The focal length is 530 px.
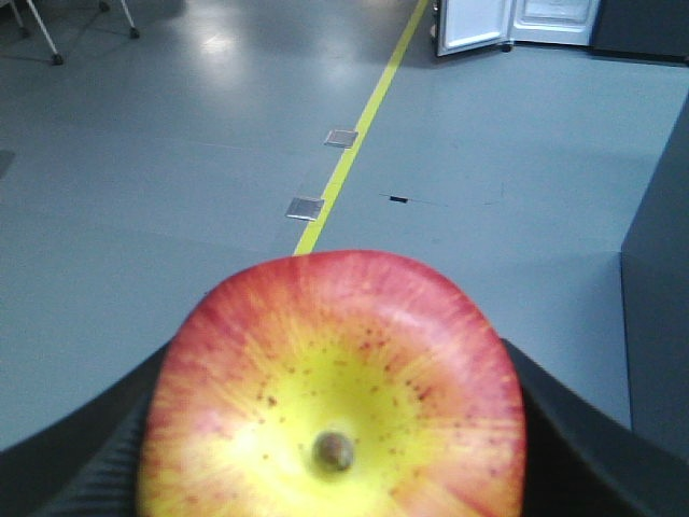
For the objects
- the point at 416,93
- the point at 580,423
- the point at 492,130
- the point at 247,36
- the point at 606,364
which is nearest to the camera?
the point at 580,423

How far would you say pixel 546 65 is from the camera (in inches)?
98.22

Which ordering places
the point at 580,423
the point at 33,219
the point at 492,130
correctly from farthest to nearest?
the point at 492,130, the point at 33,219, the point at 580,423

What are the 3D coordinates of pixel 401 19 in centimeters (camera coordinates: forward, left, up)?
(295.5, -32.7, 122.8)

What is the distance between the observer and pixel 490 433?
88mm

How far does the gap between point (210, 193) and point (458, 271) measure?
38.08 inches

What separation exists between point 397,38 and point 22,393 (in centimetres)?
231.3

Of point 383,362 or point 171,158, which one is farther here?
point 171,158

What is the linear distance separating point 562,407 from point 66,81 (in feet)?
10.146

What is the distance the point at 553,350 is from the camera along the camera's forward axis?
56.31 inches

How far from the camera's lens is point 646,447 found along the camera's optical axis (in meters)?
0.082

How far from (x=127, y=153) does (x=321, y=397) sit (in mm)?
2343

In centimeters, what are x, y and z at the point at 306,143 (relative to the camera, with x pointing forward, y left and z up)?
(219.0, 14.7, 40.3)

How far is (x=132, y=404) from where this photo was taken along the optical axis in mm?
88

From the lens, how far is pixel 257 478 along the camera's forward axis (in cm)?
8.3

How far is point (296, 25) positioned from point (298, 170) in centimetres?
133.8

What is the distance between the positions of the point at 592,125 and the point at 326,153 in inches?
42.01

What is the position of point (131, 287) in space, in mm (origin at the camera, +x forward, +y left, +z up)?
(1700, 668, -145)

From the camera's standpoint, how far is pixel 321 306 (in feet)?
0.315

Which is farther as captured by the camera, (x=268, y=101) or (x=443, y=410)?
(x=268, y=101)

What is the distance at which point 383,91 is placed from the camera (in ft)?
7.990

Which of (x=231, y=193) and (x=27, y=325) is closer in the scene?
(x=27, y=325)

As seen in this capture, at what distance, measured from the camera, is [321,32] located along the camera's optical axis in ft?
9.543
